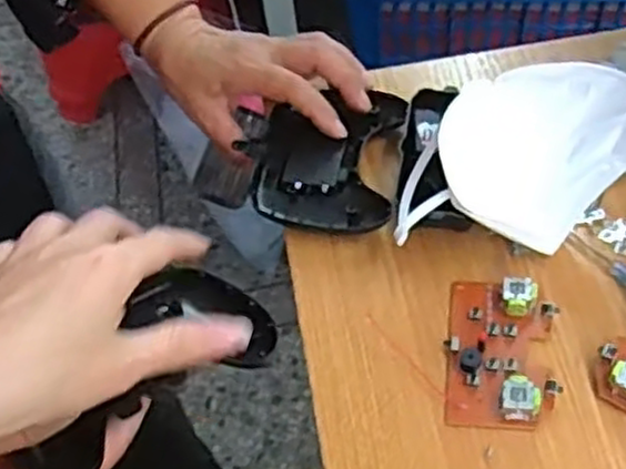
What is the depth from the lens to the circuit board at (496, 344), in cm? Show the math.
Edges: (505, 279), (504, 428)
Physical span across the view ~ 8.1 cm
Span in the image = sqrt((505 - 504)**2 + (428 - 279)**2) = 149 px
Focal length ~ 810 px
Distance = focal length * physical span / span in the image = 810 * 8.1 / 149 = 44.0 cm
